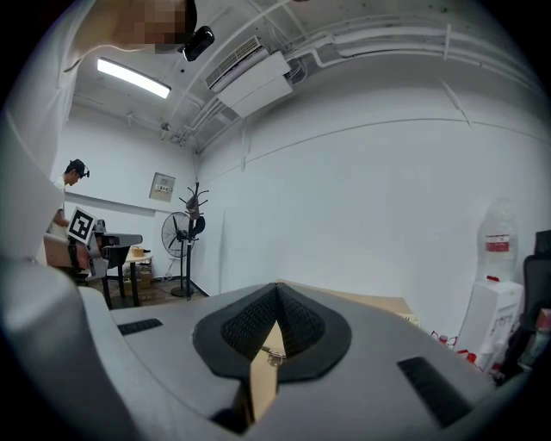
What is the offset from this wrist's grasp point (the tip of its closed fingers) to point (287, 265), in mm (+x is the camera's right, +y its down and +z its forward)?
(99, 382, 1047)

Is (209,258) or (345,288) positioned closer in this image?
(345,288)

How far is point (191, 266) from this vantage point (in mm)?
2367

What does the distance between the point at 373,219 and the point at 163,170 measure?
358.7cm

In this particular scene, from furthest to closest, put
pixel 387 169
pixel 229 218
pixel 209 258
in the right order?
pixel 209 258, pixel 229 218, pixel 387 169

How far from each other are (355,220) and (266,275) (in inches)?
38.50

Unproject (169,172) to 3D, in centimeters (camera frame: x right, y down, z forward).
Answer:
(-237.4, -100.6, 229.9)

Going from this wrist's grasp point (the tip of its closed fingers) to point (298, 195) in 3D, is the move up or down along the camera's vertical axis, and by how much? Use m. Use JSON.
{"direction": "up", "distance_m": 0.270}

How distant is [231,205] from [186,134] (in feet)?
6.88

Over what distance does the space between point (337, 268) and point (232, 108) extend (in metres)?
2.31

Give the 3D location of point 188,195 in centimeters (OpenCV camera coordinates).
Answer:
(-205.4, -51.9, 265.0)

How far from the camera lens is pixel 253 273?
1368 millimetres

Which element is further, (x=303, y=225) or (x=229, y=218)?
(x=229, y=218)

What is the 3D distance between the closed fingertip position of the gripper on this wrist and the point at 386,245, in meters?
1.00

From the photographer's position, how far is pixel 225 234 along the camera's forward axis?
1761 millimetres

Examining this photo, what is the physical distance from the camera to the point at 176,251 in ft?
6.87

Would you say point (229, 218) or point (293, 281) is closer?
point (293, 281)

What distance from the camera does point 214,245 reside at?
189.6 centimetres

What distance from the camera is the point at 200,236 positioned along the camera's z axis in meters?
2.24

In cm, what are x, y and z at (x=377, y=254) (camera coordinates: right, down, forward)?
(70.0, 25.2, 76.0)

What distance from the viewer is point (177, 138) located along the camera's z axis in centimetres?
220.0

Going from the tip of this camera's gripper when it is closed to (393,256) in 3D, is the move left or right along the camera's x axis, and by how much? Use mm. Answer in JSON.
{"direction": "right", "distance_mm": 797}

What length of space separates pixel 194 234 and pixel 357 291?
1774 millimetres

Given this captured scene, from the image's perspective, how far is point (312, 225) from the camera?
1075mm

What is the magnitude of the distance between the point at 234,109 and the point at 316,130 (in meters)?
1.26

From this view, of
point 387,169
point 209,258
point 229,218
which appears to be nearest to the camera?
point 387,169

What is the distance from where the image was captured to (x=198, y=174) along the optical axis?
2.75m
